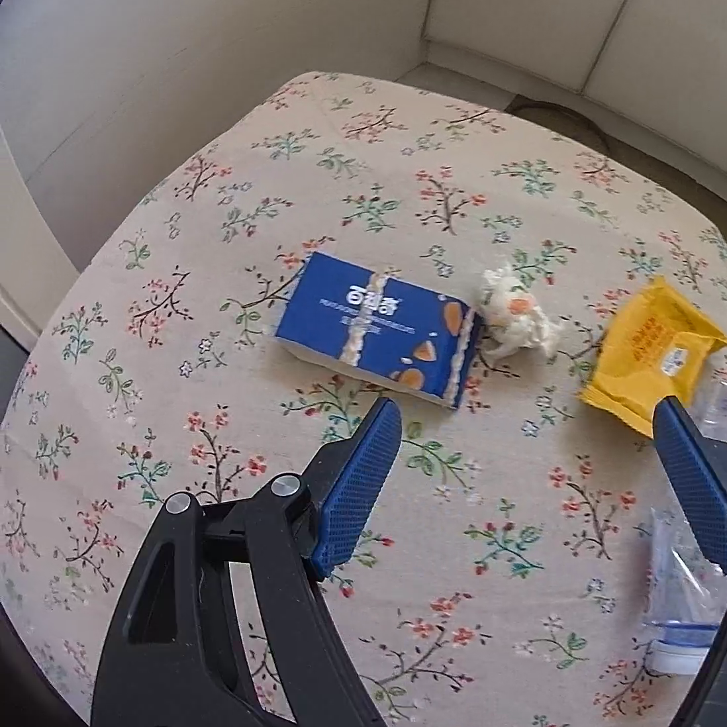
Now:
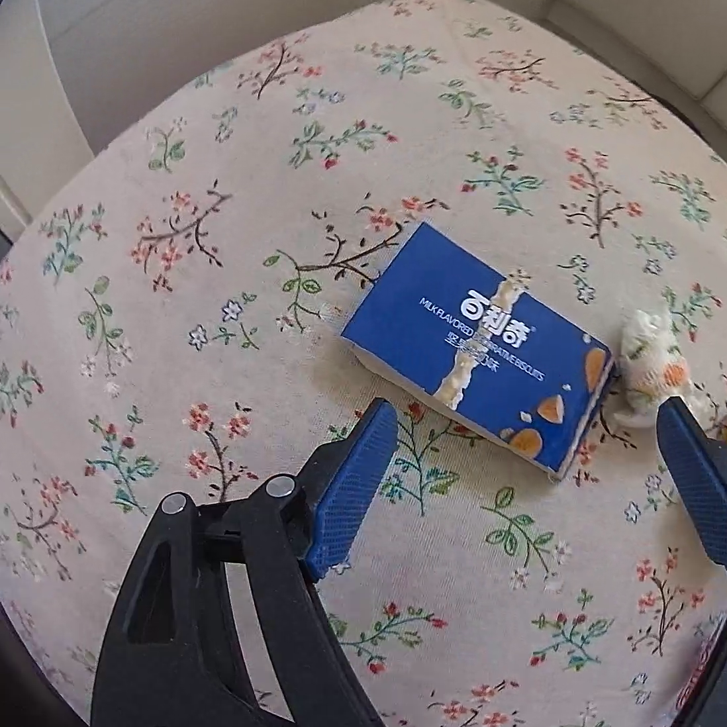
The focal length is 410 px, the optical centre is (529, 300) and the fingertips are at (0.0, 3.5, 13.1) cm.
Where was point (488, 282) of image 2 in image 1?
[363, 277]
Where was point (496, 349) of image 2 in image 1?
[376, 319]
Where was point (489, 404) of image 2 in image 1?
[378, 357]
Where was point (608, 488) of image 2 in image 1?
[500, 411]
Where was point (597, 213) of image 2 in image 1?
[446, 211]
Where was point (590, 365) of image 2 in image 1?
[448, 315]
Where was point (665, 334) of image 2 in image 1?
[507, 279]
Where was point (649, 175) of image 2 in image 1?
[491, 170]
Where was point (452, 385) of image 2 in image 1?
[350, 349]
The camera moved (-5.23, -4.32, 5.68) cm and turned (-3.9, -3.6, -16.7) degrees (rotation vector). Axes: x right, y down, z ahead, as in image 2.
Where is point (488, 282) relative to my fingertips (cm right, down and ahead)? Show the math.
In image 1: (363, 277)
Lens distortion: too large to triangulate
Estimated depth ≈ 15.6 cm
Right of the camera = (x - centre x) · depth / focal length = (488 - 529) · 15.6 / 410 = -1.6 cm
Down from the camera = (y - centre y) · depth / focal length = (282 - 300) · 15.6 / 410 = -0.7 cm
From the fingertips = (right, down, depth) - fingertips = (-1.6, -0.7, 15.6) - (0.0, 3.5, 13.1) = (-1.6, -4.2, 2.5) cm
Is that point where the fingertips would close? no
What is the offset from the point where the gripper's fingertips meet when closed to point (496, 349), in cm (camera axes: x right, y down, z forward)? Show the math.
In image 1: (376, 319)
Lens distortion: small
Without the rotation = (376, 319) rotated by (3.9, 3.6, 16.7) degrees = (409, 251)
Disparity in y = 251 - 349 = -98 px
Pixels from centre = 251 - 300 = -49 px
Depth = (focal length · move down - pixels from centre · move ahead) / disparity = (410 · (-4.32) - (-49) · 5.68) / (-98) = (-1771.2 - (-278.32)) / (-98) = -1492.88 / (-98) = 15.2 cm
Right of the camera = (x - centre x) · depth / focal length = (496 - 529) · 15.2 / 410 = -1.2 cm
Down from the camera = (y - centre y) · depth / focal length = (349 - 300) · 15.2 / 410 = 1.8 cm
From the fingertips = (right, down, depth) - fingertips = (-1.2, 1.8, 15.2) - (0.0, 3.5, 13.1) = (-1.2, -1.7, 2.1) cm
Is that point where the fingertips would close? no
